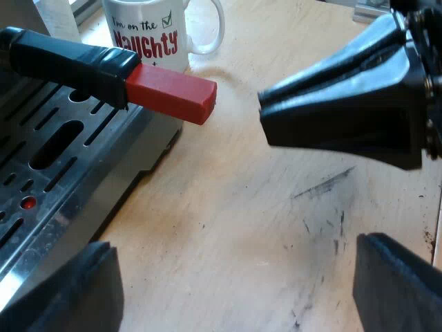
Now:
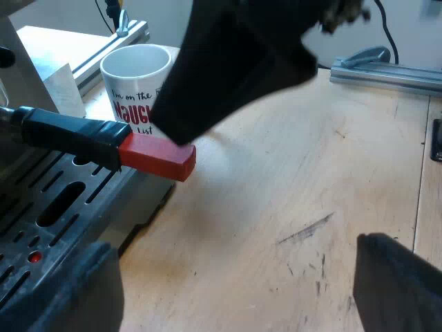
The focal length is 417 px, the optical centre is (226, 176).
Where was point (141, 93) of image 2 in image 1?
[145, 22]
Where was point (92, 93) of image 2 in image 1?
[89, 23]
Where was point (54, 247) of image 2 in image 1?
[50, 193]
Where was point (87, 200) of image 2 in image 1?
[86, 142]
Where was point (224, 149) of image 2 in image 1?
[235, 92]
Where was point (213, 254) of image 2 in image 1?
[222, 206]
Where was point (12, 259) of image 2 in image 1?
[3, 204]
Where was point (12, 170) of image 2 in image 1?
[1, 104]
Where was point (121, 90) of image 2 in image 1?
[123, 18]
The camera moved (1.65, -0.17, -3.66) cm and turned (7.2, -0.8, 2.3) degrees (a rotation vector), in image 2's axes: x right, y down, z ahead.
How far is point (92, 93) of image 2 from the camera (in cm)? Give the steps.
Same point in image 1: (89, 23)
Lens distortion: small
With the camera's turn undone = (89, 23) rotated by (-7.2, 0.8, -2.3) degrees = (95, 86)
Disparity in y = 86 - 93 = -7 px, too small to triangulate
Estimated depth ≈ 60.8 cm
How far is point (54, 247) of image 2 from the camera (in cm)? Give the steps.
Same point in image 1: (50, 193)
Lens distortion: small
With the camera's turn undone = (50, 193) rotated by (-7.2, 0.8, -2.3) degrees = (56, 253)
Disparity in y = 253 - 247 = 6 px, too small to triangulate
Estimated depth ≈ 33.3 cm
